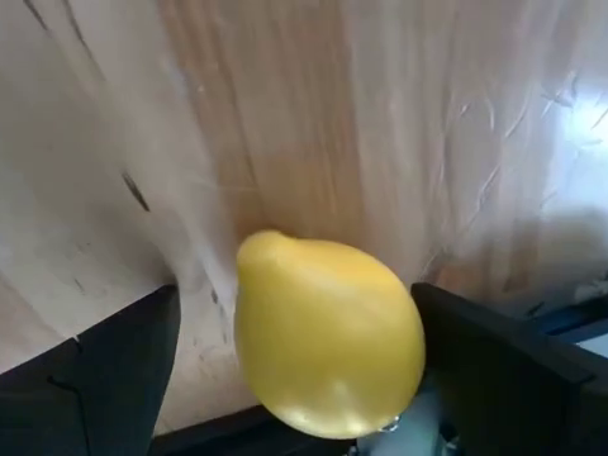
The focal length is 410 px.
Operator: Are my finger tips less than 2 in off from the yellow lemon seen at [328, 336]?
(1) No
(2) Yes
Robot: 2
